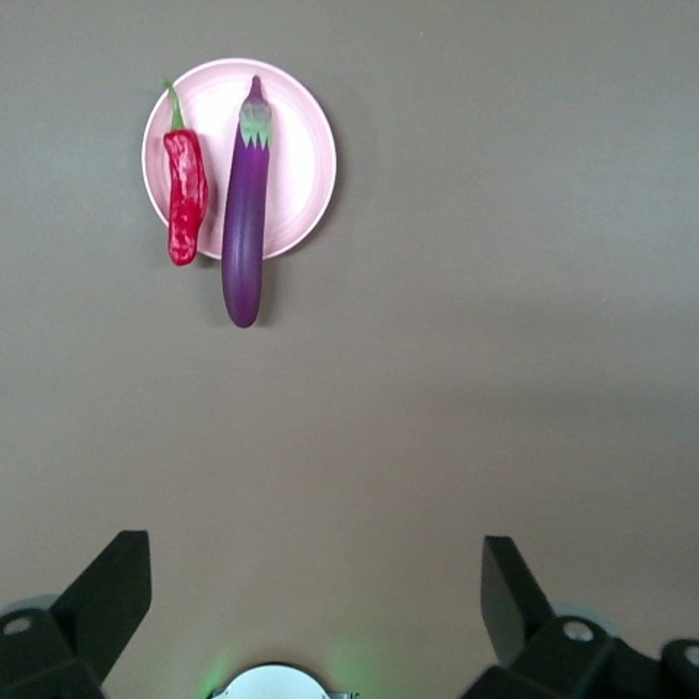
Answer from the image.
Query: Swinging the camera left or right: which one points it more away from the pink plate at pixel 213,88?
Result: Right.
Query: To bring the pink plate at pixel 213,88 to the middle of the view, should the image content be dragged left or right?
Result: Right.
